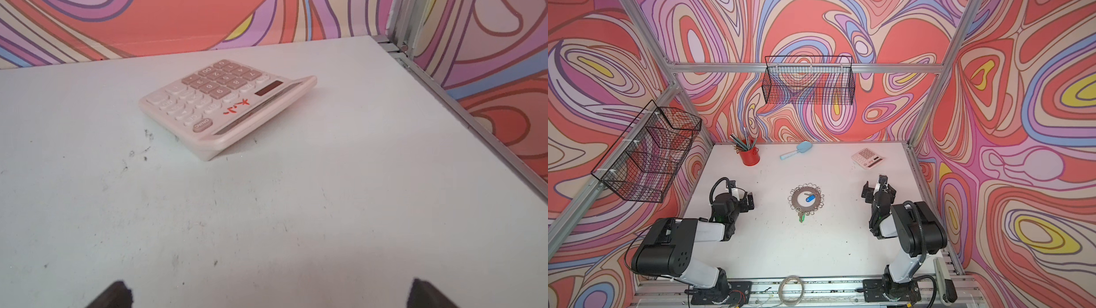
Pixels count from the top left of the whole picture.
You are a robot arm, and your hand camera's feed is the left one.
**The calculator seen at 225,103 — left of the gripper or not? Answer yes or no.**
Yes

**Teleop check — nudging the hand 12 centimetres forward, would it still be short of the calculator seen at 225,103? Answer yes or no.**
Yes

